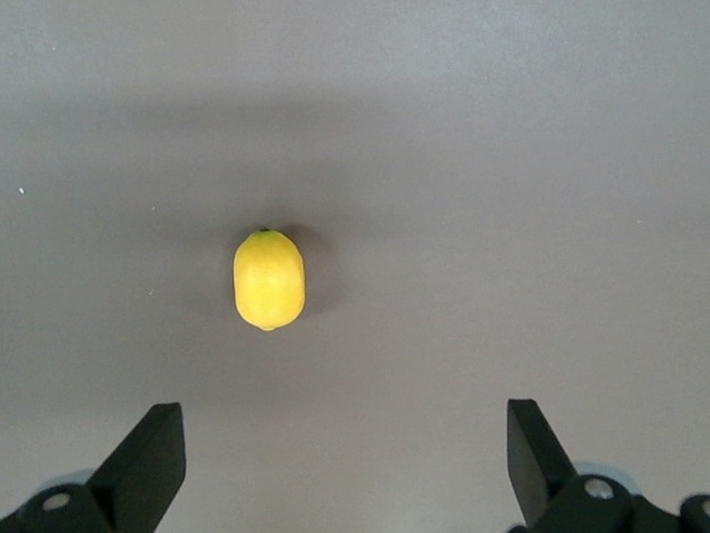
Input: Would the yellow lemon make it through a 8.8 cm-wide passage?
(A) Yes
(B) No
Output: A
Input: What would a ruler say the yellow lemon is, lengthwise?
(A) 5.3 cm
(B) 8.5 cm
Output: B
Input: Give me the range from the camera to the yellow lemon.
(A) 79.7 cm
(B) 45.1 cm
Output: B
